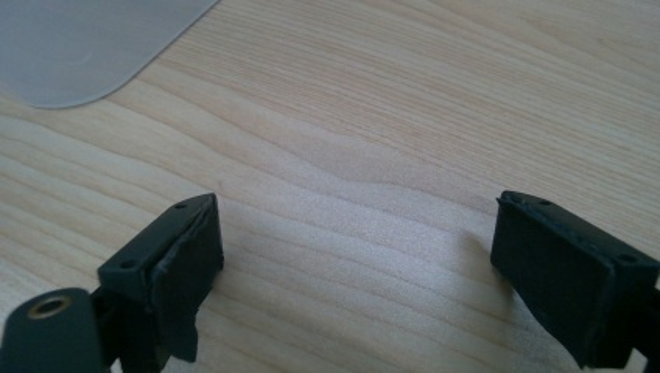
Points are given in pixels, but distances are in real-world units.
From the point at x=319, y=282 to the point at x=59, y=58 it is fourteen centimetres.
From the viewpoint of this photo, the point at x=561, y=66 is fourteen centimetres away.
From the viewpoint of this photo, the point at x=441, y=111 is thirteen centimetres away.
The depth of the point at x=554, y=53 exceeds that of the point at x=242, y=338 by five centimetres.
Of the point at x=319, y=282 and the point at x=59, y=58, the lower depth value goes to the point at x=319, y=282.
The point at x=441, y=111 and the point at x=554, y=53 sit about six centimetres from each other.
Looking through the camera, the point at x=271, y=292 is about ten centimetres away.
